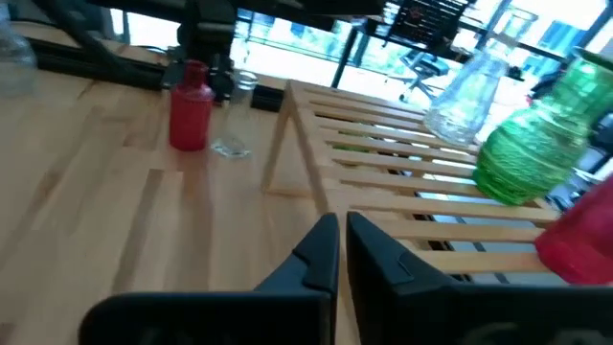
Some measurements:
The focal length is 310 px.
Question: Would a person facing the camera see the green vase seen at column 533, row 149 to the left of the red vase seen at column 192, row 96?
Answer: yes

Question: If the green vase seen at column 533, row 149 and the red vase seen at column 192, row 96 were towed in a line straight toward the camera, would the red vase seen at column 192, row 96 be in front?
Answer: no

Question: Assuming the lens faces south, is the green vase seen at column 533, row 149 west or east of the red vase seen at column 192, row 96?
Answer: west

